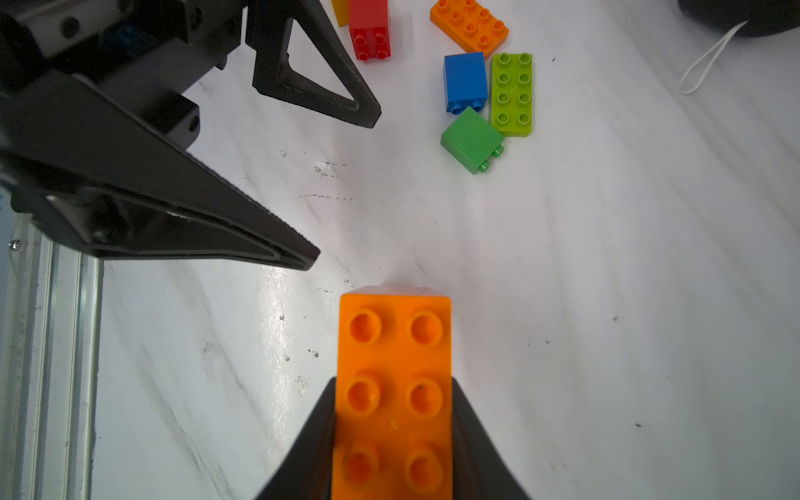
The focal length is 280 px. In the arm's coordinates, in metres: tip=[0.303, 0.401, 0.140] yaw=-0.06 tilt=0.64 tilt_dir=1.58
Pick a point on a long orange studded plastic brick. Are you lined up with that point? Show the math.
Long orange studded plastic brick: pixel (394, 367)
Going straight down, the gripper lands at: (392, 399)
Gap right in the picture ~ 0.002 m
Gap up in the picture ~ 0.016 m
Picture right, in the arm's axes = (cos(yaw), sin(yaw)) = (cos(-0.06), sin(-0.06)) = (0.998, -0.060)
Picture up, in the arm's axes = (-sin(yaw), cos(yaw)) = (0.060, 0.998)
Move = gap right * picture right + gap up * picture up = 0.002 * (0.998, -0.060) + 0.016 * (0.060, 0.998) = (0.003, 0.016) m
Goal = tip + move = (0.303, 0.401) + (0.003, 0.016) = (0.306, 0.417) m
Length of the move = sqrt(0.003**2 + 0.016**2) = 0.016 m
Lined up (within 0.02 m)? 0.016 < 0.02, so yes
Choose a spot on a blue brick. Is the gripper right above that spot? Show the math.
Blue brick: pixel (465, 80)
Going straight down, the gripper lands at: (392, 399)
Gap right in the picture ~ 0.053 m
Gap up in the picture ~ 0.189 m
Picture right, in the arm's axes = (cos(yaw), sin(yaw)) = (cos(-0.06), sin(-0.06)) = (0.998, -0.060)
Picture up, in the arm's axes = (-sin(yaw), cos(yaw)) = (0.060, 0.998)
Move = gap right * picture right + gap up * picture up = 0.053 * (0.998, -0.060) + 0.189 * (0.060, 0.998) = (0.064, 0.185) m
Goal = tip + move = (0.303, 0.401) + (0.064, 0.185) = (0.367, 0.586) m
Length of the move = sqrt(0.064**2 + 0.185**2) = 0.196 m
Lined up (within 0.02 m)? 0.196 >= 0.02, so no
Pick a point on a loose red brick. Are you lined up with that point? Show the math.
Loose red brick: pixel (369, 30)
Going straight down, the gripper lands at: (392, 399)
Gap right in the picture ~ -0.023 m
Gap up in the picture ~ 0.224 m
Picture right, in the arm's axes = (cos(yaw), sin(yaw)) = (cos(-0.06), sin(-0.06)) = (0.998, -0.060)
Picture up, in the arm's axes = (-sin(yaw), cos(yaw)) = (0.060, 0.998)
Move = gap right * picture right + gap up * picture up = -0.023 * (0.998, -0.060) + 0.224 * (0.060, 0.998) = (-0.010, 0.225) m
Goal = tip + move = (0.303, 0.401) + (-0.010, 0.225) = (0.293, 0.626) m
Length of the move = sqrt((-0.010)**2 + 0.225**2) = 0.225 m
Lined up (within 0.02 m)? 0.225 >= 0.02, so no
